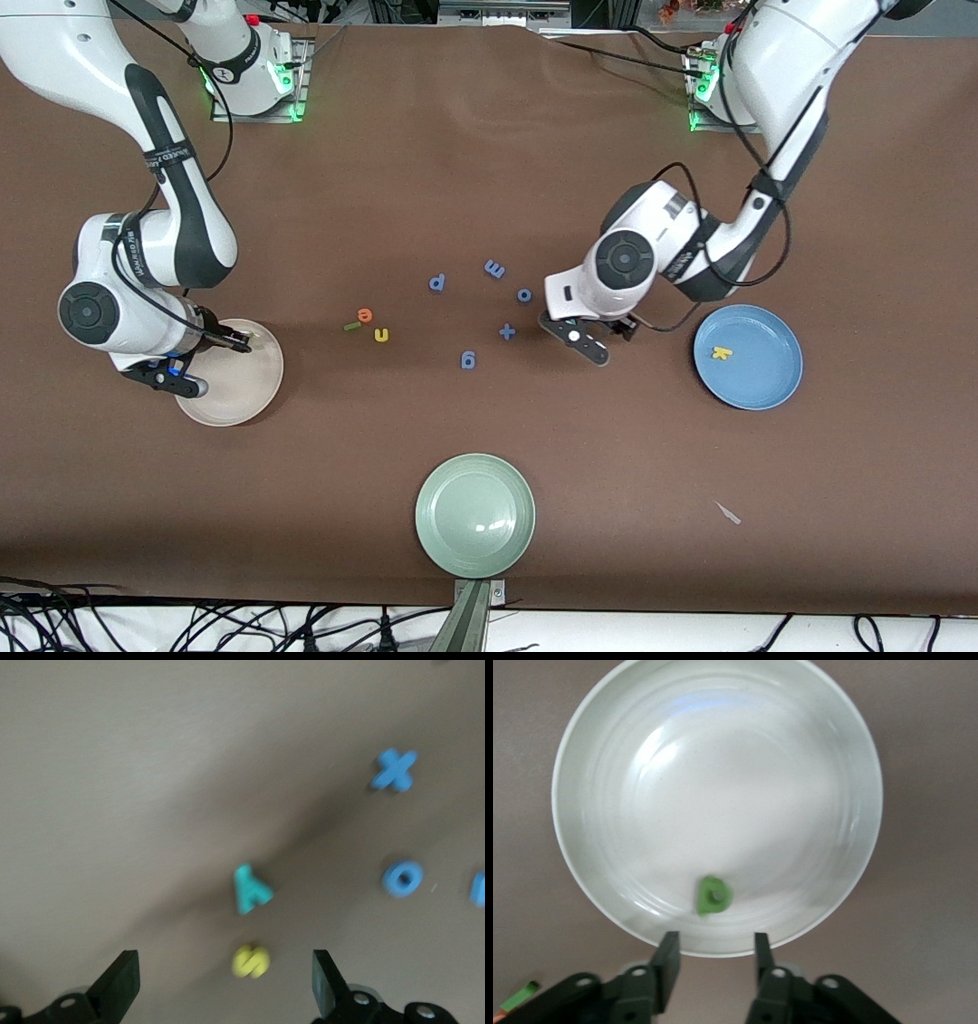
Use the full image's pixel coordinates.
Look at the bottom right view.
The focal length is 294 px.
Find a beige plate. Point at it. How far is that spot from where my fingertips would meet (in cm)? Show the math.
Where the fingertips would meet: pixel (718, 950), depth: about 16.4 cm
Beige plate: pixel (607, 729), depth: about 16.8 cm
Ahead = object depth - fingertip depth = 16.8 - 16.4 = 0.4 cm
Right of the fingertips: about -6.4 cm
Down from the fingertips: about -12.5 cm
Total distance = sqrt(ahead^2 + right^2 + down^2) = sqrt(0.4^2 + (-6.4)^2 + (-12.5)^2) = 14.0 cm
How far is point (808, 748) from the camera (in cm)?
18.4
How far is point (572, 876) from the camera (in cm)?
21.2
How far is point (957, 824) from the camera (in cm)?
21.7
